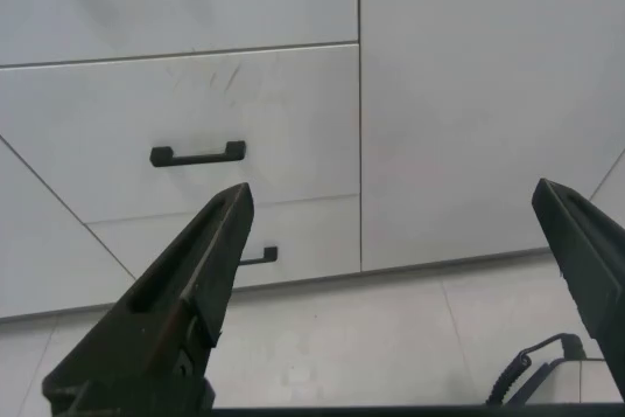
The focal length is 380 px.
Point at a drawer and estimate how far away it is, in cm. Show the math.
Position in the image: (86, 113)
Opposite edges: (13, 148), (356, 123)
Size in the image = √((356 − 13)² + (148 − 123)²) = 344 px
Real size ≈ 37.3 cm
Distance from the camera = focal length × real size ÷ size in the image = 380 × 37.3 ÷ 344 = 41.2 cm
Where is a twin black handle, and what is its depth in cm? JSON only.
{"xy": [162, 153], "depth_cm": 42.1}
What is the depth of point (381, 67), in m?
0.391
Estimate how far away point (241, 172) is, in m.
0.473
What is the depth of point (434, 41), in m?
0.378
